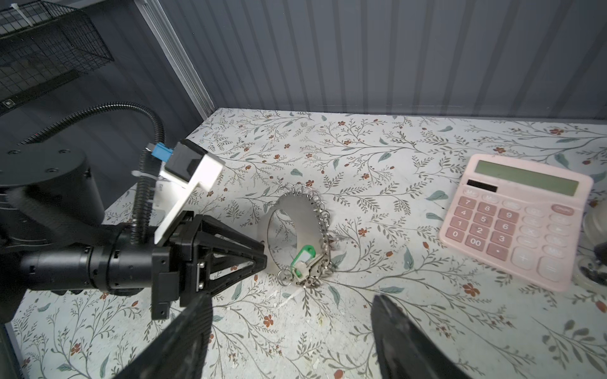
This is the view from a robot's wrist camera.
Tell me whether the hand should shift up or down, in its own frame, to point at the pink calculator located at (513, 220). down
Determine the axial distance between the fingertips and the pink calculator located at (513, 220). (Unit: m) 0.154 meters
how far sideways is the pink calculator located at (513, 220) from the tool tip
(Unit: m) 0.280 meters right
